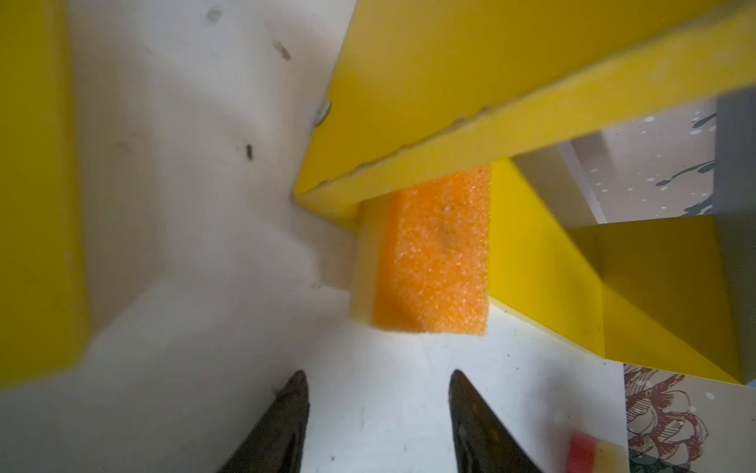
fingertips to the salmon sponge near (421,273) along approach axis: 1.9cm
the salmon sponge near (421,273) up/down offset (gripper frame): Up: 3.1cm
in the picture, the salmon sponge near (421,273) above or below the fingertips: Above
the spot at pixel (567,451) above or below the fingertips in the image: Below
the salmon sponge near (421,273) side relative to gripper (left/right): Right
